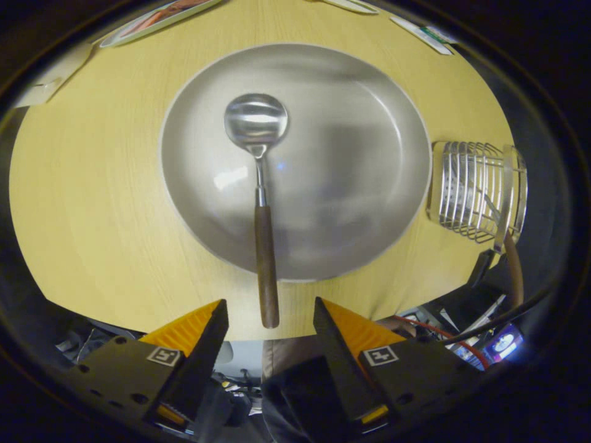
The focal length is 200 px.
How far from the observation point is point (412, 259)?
206mm

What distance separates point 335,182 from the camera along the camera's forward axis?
15.9cm

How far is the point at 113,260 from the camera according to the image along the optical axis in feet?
0.484

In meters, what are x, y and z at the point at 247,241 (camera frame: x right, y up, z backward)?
(-0.037, -0.017, -0.150)

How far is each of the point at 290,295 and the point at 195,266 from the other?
0.099 meters

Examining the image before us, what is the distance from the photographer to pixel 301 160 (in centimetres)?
15.0

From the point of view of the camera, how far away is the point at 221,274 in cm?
17.2

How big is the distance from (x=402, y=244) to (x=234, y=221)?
17.3 centimetres

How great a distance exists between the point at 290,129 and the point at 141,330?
0.340m

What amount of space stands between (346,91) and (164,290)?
278 millimetres

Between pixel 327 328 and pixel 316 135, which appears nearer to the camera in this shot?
pixel 327 328

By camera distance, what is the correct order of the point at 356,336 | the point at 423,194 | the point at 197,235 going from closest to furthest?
the point at 356,336 → the point at 197,235 → the point at 423,194

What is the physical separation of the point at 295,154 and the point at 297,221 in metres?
0.061

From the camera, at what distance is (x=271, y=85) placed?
12.2 centimetres

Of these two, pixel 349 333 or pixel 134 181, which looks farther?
pixel 134 181

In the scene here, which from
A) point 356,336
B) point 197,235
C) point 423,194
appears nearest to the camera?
point 356,336

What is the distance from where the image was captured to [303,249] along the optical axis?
16.4 cm

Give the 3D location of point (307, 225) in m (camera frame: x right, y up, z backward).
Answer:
(0.010, -0.004, -0.165)

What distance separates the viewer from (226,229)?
14.5 centimetres

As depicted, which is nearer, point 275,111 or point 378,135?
point 275,111

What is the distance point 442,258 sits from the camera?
0.218 meters

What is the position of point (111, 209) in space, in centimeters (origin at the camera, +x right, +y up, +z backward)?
(-17.6, 1.6, -13.3)

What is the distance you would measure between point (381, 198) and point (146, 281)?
0.824 feet
